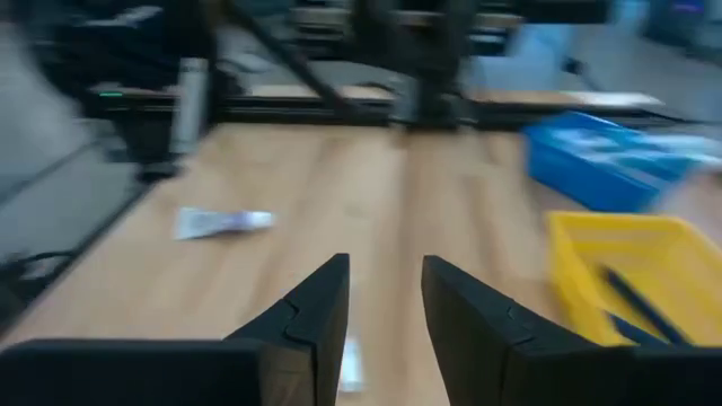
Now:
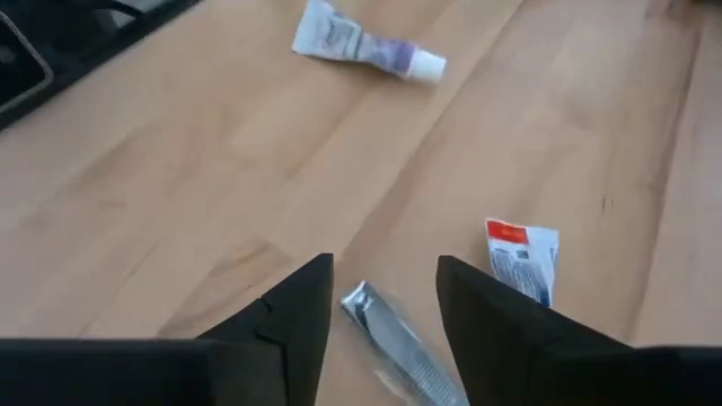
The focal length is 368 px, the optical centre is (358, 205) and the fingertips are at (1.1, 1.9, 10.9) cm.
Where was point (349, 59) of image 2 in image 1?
[213, 232]
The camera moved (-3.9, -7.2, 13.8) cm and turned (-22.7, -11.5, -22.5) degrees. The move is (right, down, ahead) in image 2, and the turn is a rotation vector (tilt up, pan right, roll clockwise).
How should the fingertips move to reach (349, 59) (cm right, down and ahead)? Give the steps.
Same point in image 1: (213, 232)
Lens distortion: small
Corrected for the turn = (213, 232) rotated by (22.7, 11.5, 22.5) degrees = (314, 42)
Shift in x = 314 − 349 = -35 px
Pixels from centre = 314 − 358 = -44 px
Depth = (focal length × move right − pixels from centre × move ahead) / shift = (368 × (-3.9) − (-44) × 13.8) / (-35) = (-1435.2 − (-607.2)) / (-35) = -828 / (-35) = 23.7 cm
Right of the camera = (x − centre x) × depth / focal length = (349 − 358) × 23.7 / 368 = -0.6 cm
Down from the camera = (y − centre y) × depth / focal length = (59 − 205) × 23.7 / 368 = -9.4 cm
Offset = (right, down, depth) − fingertips = (-0.6, -9.4, 23.7) − (1.1, 1.9, 10.9) = (-1.7, -11.3, 12.8) cm
Would the fingertips close on that exact spot? no
